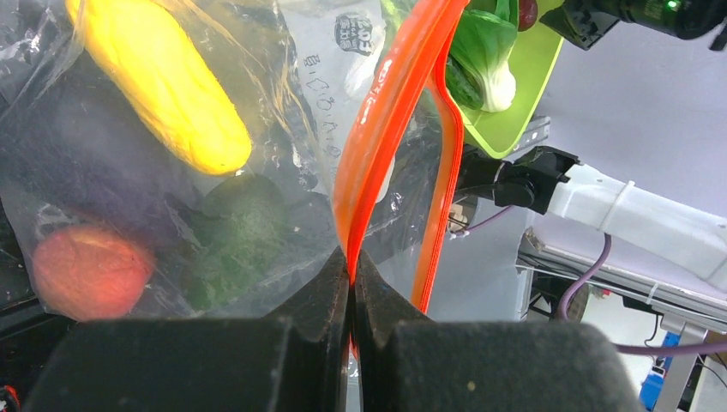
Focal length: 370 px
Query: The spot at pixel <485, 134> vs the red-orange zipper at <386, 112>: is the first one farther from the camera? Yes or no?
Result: Yes.
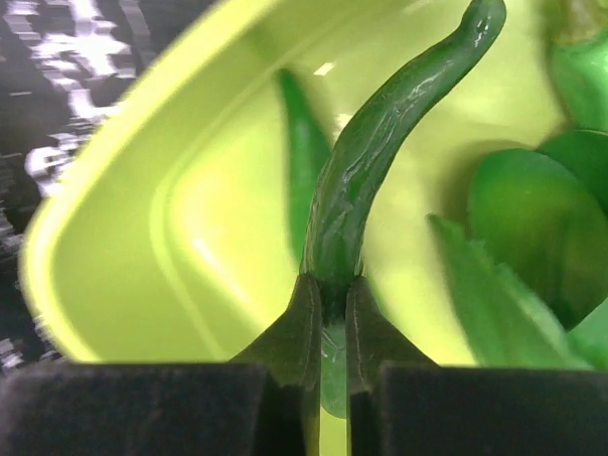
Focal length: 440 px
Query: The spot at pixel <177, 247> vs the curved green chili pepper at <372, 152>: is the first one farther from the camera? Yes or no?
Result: Yes.
